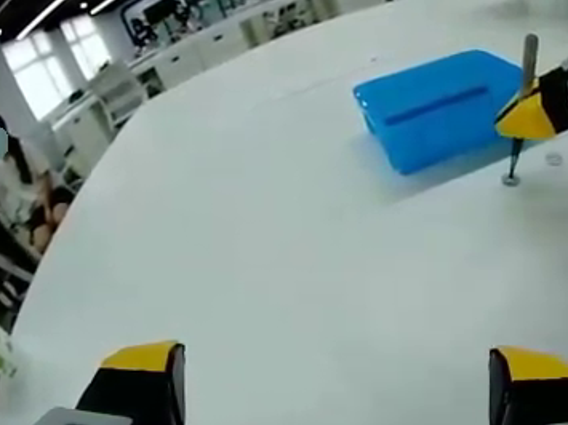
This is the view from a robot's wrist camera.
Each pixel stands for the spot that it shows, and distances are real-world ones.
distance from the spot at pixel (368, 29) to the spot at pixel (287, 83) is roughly 298 mm
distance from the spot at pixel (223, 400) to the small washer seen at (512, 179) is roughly 277 mm
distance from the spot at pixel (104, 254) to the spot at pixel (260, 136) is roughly 272 mm
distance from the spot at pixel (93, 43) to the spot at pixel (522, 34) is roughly 6103 mm
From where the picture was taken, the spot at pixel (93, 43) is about 4571 mm away.
